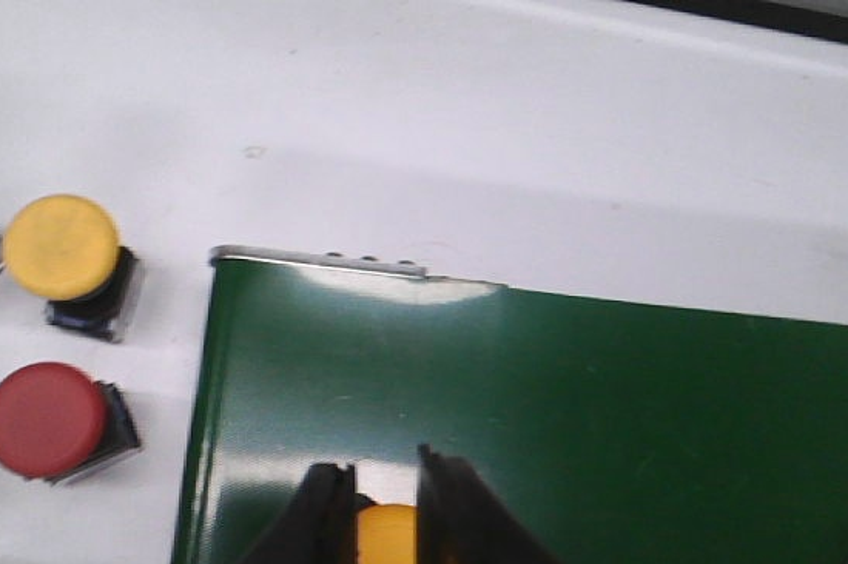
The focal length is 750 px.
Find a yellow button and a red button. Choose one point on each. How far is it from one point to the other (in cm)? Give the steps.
Yellow button: at (63, 239), depth ≈ 26.2 cm
Red button: at (47, 412), depth ≈ 24.9 cm
Gap in the image plane ≈ 5.8 cm
Depth gap = 26.2 - 24.9 = 1.3 cm
Total distance = √(gap in the image plane² + depth gap²) = √(5.8² + 1.3²) = 5.9 cm
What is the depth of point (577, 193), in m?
0.376
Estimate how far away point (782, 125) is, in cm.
40.1
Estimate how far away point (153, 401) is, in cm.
32.6
